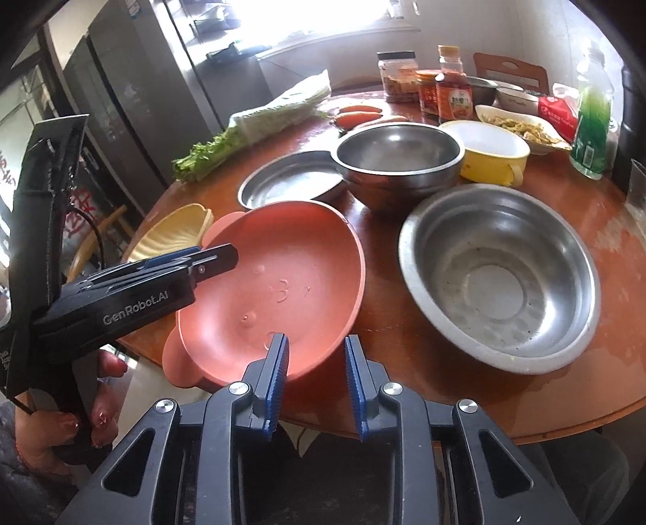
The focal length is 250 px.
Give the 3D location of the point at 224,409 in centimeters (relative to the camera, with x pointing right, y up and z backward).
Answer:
(-2.9, -4.1, -6.6)

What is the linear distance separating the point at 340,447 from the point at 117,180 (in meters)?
1.827

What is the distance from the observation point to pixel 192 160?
40.3 centimetres

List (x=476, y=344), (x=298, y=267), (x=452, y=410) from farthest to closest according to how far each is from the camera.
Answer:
(x=298, y=267) > (x=476, y=344) > (x=452, y=410)

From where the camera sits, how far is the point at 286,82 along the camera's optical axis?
111.6 centimetres

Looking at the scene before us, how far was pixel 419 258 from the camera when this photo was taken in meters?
0.142

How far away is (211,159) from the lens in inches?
15.87

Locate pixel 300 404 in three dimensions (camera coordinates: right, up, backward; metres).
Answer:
(-0.011, -0.079, -0.141)

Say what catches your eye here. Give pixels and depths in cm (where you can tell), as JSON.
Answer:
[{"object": "yellow mug-bowl", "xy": [489, 149], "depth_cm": 22.9}, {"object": "green bottle", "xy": [591, 125]}, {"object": "wide steel bowl", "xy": [496, 275], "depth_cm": 15.3}]

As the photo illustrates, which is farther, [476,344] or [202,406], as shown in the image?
[476,344]

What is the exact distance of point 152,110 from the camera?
2.409 feet

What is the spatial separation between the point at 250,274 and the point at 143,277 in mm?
102

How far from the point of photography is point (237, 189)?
0.349 meters

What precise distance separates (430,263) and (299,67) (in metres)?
1.472

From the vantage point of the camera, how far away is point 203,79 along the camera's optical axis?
0.697 meters

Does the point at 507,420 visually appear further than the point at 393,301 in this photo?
No

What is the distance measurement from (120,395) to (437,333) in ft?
5.548

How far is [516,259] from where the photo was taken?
0.152m
